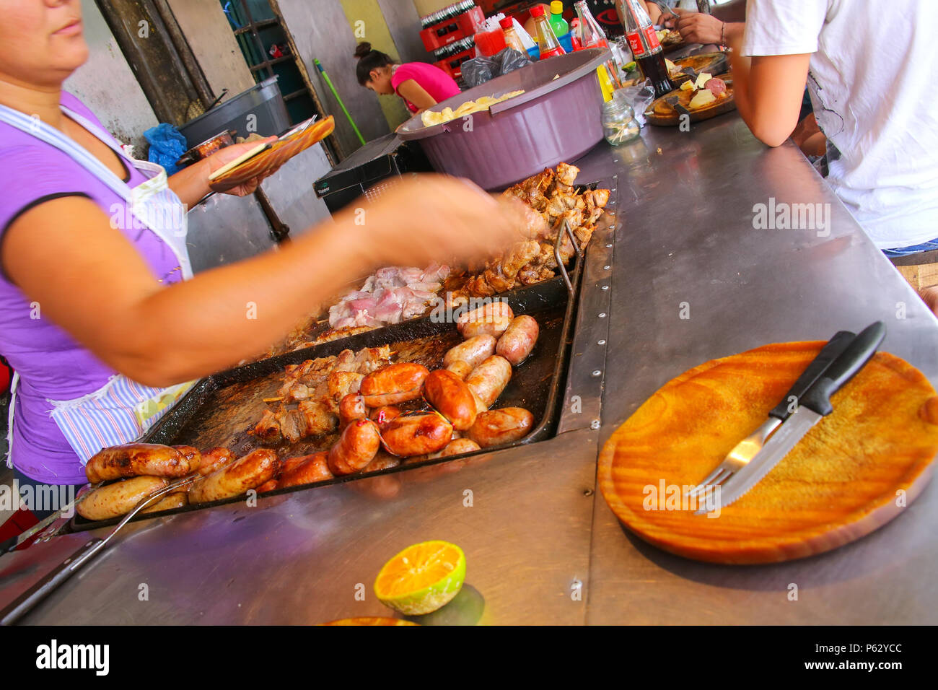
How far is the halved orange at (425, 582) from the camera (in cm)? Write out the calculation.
Edges: (375, 578), (465, 578)
Real size ≈ 17.7 cm
Size in the image = 465 − 375 = 90 px
Focal length ≈ 600 px
Depth = focal length × real size ÷ size in the image = 600 × 17.7 ÷ 90 = 118.0 cm
